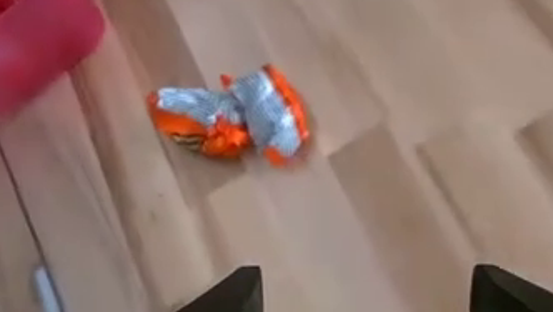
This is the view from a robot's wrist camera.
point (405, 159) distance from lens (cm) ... 29.0
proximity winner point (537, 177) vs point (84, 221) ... point (537, 177)
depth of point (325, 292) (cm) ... 28.2
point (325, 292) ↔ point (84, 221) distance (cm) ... 16.8
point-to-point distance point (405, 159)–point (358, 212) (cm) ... 3.9
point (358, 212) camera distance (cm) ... 28.9
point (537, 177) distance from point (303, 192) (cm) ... 12.4
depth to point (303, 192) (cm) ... 30.6
